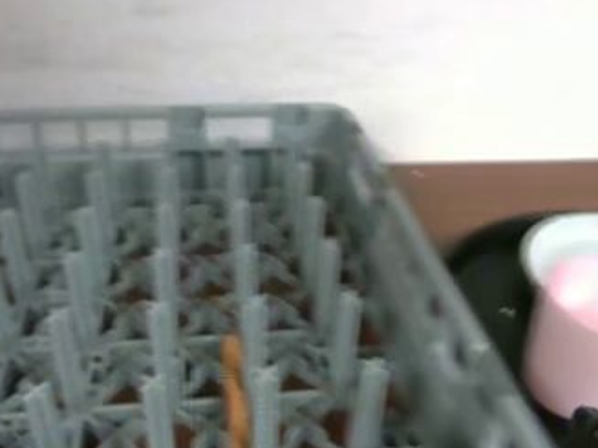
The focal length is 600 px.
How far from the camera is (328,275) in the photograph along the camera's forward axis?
1.330 feet

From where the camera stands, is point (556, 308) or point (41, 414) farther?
point (556, 308)

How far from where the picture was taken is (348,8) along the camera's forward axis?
0.59 m

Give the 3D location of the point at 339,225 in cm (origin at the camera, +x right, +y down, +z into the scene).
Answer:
(3.4, 0.2, 51.8)

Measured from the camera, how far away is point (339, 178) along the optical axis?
0.53 meters

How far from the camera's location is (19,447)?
0.32 m

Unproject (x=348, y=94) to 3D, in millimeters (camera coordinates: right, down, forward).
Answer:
(52, -138, 636)

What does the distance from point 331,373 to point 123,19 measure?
1.295ft

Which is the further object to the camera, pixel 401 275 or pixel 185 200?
pixel 185 200

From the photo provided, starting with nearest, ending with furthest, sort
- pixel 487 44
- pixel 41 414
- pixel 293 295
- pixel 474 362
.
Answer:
1. pixel 41 414
2. pixel 474 362
3. pixel 293 295
4. pixel 487 44

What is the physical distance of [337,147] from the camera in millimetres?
544

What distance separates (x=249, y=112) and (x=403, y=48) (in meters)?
0.18

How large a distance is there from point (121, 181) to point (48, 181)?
2.56 inches

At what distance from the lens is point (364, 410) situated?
0.30 m

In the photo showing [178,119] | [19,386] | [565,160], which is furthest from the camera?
[565,160]

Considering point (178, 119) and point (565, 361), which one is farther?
point (178, 119)

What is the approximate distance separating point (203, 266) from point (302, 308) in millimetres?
89

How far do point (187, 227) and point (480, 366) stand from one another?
0.30 m

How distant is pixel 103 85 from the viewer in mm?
594

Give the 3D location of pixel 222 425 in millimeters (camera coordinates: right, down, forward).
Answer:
(-45, 117, 344)

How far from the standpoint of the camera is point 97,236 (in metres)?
0.46

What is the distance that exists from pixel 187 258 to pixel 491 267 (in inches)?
10.15

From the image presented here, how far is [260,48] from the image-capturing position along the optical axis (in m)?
0.60
